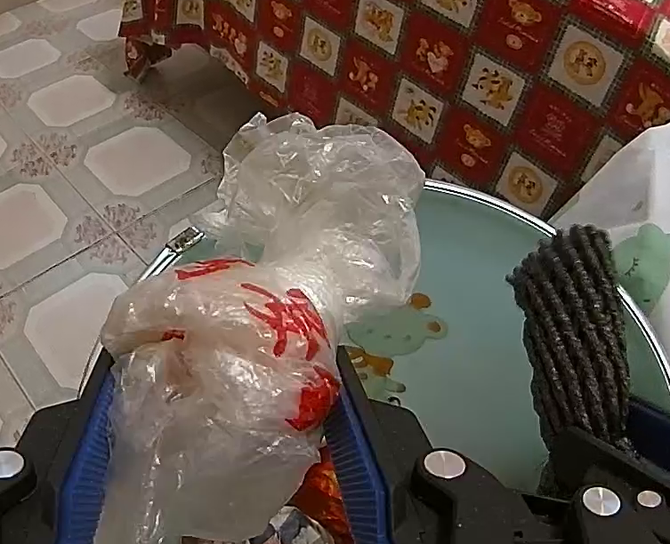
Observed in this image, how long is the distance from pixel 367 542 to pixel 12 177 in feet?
3.726

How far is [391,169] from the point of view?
13.2 cm

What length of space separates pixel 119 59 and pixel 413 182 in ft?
4.563

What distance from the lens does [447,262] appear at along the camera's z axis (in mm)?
257

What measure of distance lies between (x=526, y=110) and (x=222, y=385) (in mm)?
649

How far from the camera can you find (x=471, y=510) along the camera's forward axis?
2.87 inches

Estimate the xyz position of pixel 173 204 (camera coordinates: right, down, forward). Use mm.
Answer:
(-303, -126, 1001)

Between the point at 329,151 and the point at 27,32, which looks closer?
the point at 329,151

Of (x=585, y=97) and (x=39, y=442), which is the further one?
(x=585, y=97)

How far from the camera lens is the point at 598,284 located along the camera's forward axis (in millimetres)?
178

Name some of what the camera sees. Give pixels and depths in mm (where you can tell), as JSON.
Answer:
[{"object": "crumpled clear plastic bag", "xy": [274, 299]}, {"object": "green trash bin", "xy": [471, 282], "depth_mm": 259}]

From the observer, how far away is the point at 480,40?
2.065ft

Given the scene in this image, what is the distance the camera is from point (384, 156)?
0.133 meters

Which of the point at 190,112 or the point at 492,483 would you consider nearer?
the point at 492,483

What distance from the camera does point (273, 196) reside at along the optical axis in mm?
124

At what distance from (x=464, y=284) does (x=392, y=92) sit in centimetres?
57.5

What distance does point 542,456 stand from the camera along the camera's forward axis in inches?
9.97

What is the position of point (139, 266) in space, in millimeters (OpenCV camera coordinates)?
(-334, -8, 900)
